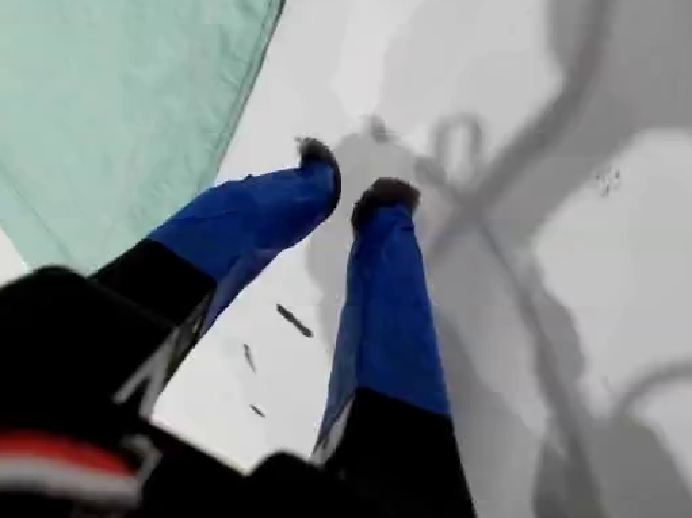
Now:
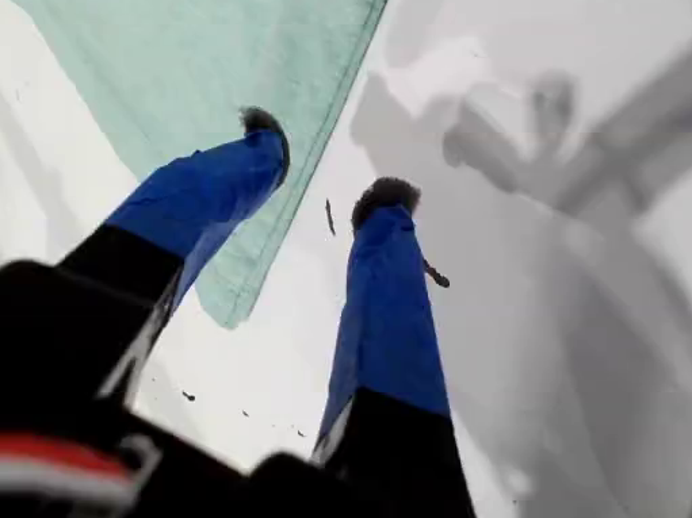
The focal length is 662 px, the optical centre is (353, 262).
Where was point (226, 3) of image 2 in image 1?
[106, 81]
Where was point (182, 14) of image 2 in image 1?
[62, 89]
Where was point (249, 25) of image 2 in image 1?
[128, 101]
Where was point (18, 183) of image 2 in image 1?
out of view
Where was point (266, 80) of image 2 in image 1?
[144, 150]
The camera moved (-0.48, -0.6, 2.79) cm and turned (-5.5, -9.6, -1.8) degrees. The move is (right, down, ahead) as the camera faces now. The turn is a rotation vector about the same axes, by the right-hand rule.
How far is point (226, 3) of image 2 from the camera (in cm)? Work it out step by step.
Match in image 1: (106, 81)
Lens distortion: small
Corrected for the turn = (106, 81) rotated by (5.5, 9.6, 1.8) degrees = (227, 15)
Shift in y = 15 - 3 = 12 px
Pixels from centre = 15 - 262 = -247 px
Depth = (focal length * move down - pixels from centre * move ahead) / shift = (662 * (-0.6) - (-247) * 2.79) / 12 = (-397.2 - (-689.13)) / 12 = 291.93 / 12 = 24.3 cm
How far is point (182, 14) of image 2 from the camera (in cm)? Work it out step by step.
Match in image 1: (62, 89)
Lens distortion: small
Corrected for the turn = (62, 89) rotated by (5.5, 9.6, 1.8) degrees = (186, 24)
Shift in y = 24 - 14 = 10 px
Pixels from centre = 24 - 262 = -238 px
Depth = (focal length * move down - pixels from centre * move ahead) / shift = (662 * (-0.6) - (-238) * 2.79) / 10 = (-397.2 - (-664.02)) / 10 = 266.82 / 10 = 26.7 cm
